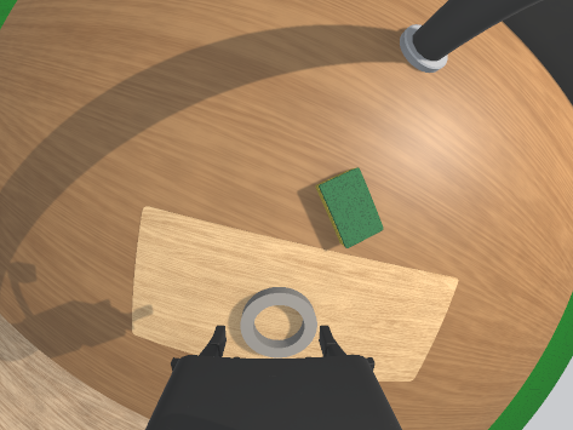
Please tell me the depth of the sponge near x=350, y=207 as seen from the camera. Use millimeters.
Around 346 mm.

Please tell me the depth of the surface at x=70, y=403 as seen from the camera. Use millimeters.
Around 385 mm.

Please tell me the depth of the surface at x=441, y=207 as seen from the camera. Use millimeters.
Around 389 mm.

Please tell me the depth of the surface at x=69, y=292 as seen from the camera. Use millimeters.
Around 363 mm.

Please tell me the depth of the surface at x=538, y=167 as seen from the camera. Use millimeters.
Around 400 mm.

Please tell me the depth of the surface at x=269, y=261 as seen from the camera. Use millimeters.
Around 378 mm.

